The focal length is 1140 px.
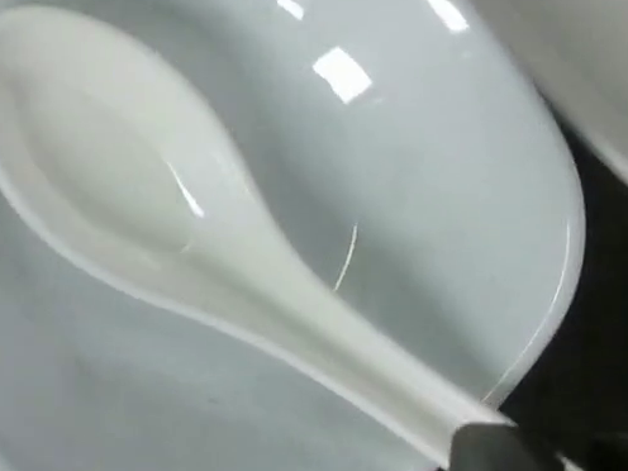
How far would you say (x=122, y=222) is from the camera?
20.7 centimetres

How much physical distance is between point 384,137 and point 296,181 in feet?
0.063

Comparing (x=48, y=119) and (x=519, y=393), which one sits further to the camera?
(x=519, y=393)

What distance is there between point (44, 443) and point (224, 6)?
0.091 metres

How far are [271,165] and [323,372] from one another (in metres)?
0.045

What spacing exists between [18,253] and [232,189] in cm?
4.1

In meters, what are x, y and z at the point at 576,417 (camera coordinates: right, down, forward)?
(0.054, 0.038, 0.251)

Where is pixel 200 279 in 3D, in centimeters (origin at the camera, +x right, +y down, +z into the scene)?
(-2.1, 0.8, 21.0)

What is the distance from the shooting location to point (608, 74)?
257 mm

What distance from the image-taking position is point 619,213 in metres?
0.259

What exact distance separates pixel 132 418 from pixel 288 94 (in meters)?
0.071

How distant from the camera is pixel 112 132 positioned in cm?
20.7

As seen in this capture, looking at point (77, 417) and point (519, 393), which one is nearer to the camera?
point (77, 417)

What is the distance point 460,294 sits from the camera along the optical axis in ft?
0.732

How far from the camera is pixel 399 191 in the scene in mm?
230

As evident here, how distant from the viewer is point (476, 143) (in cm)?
22.7

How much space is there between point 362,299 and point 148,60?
0.063 meters

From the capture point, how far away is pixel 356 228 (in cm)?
22.9

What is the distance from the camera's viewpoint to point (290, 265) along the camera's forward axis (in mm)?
212

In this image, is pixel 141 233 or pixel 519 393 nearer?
pixel 141 233

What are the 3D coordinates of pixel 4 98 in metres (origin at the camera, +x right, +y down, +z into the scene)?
(-0.054, -0.024, 0.195)
